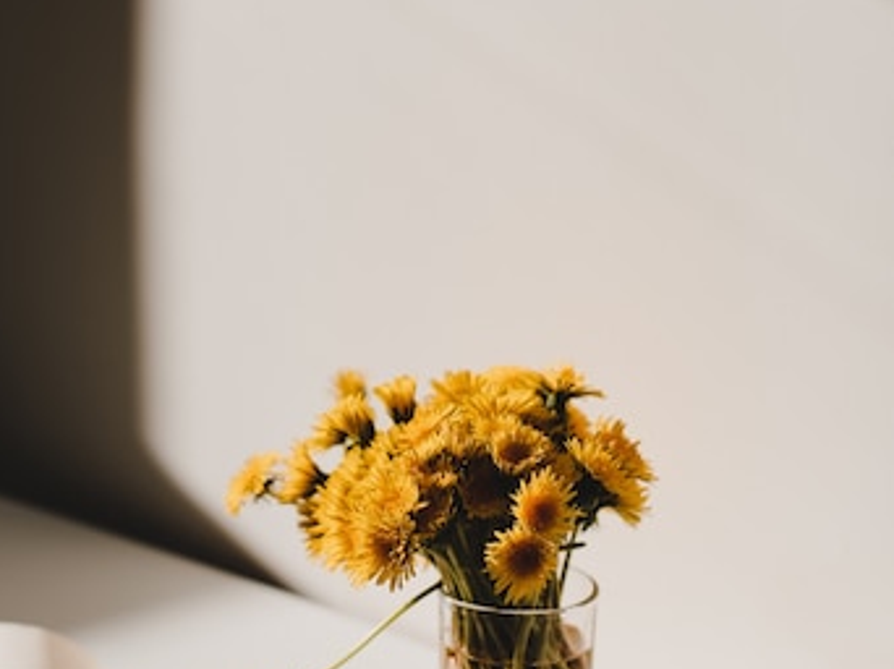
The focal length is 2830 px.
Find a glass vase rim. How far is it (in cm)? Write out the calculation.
Location: (565, 602)
Endpoints: (448, 604), (597, 591)
Size in the image = √((597 − 448)² + (604 − 591)²) = 150 px
Real size ≈ 7.0 cm
Distance from the camera = focal length × real size / size in the image = 2830 × 7.0 / 150 = 132.1 cm
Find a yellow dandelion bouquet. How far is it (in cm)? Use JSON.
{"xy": [484, 563], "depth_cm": 127.1}
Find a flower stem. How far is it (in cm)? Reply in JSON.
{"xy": [369, 636], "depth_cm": 130.0}
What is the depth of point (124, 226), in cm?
175.3
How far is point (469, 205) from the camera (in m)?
1.509
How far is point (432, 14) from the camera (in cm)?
151.0
